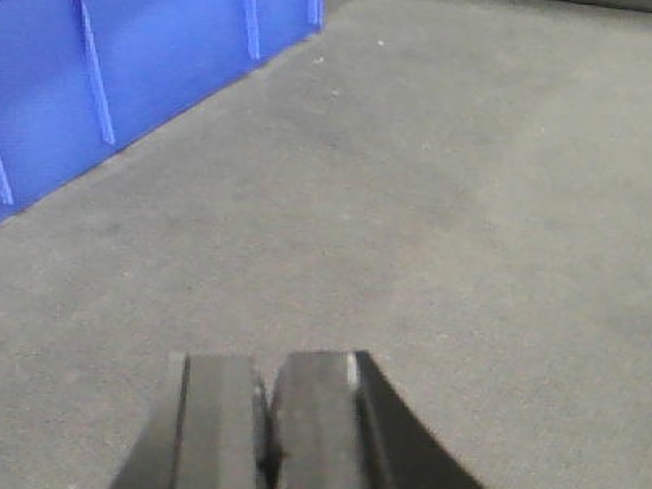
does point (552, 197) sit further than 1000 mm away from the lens No
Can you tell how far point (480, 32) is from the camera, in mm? The depth is 802 mm.
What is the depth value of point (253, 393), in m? 0.099 m.
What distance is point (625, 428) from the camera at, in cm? I'd estimate 38.9 cm.
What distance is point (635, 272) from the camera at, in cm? Point (635, 272) sits about 48.2 cm away.
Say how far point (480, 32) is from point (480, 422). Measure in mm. roughly 511 mm
